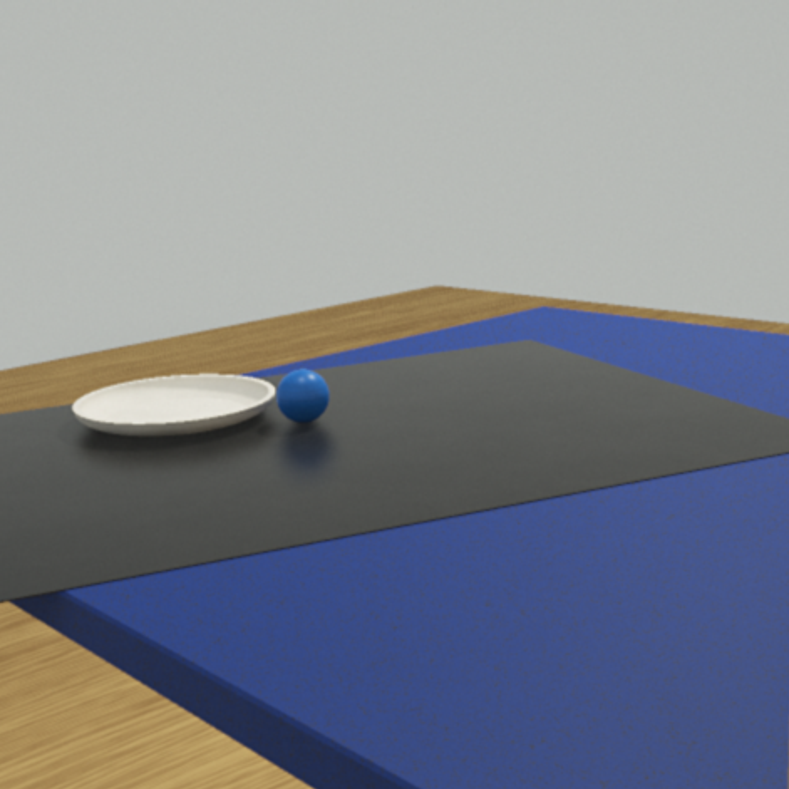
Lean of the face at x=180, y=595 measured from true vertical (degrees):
90
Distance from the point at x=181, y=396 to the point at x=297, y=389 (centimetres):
16.3
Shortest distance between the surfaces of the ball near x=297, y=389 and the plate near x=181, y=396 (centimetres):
0.9
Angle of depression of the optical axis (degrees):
14
